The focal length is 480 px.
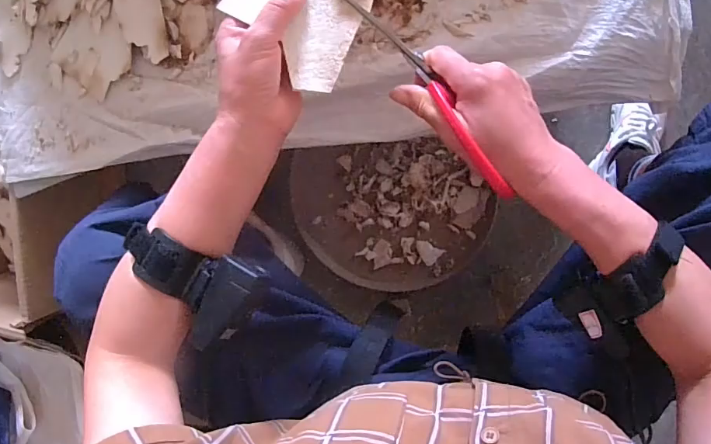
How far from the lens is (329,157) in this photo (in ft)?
2.348

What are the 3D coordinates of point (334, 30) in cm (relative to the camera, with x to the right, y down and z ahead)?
(-1.1, -12.9, 30.3)

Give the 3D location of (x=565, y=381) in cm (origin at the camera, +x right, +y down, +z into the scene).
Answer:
(19.4, 13.9, 38.6)

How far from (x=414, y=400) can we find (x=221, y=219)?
174 mm

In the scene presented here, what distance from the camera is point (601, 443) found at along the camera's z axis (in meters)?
0.224

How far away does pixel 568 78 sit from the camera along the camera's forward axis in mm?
405

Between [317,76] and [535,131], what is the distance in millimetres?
149

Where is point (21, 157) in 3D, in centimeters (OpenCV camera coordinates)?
(-41.9, -9.0, 49.7)

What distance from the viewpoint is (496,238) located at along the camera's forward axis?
2.321 ft

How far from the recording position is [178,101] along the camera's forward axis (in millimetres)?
453

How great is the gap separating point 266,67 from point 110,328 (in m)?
0.208

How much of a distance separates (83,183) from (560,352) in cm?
88.2

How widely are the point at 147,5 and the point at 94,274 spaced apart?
271mm

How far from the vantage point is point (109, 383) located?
0.279m

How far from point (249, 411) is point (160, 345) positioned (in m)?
0.119

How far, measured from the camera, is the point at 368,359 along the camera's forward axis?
0.429 meters

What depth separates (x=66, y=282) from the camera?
33.4 centimetres

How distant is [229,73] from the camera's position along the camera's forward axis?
11.56 inches
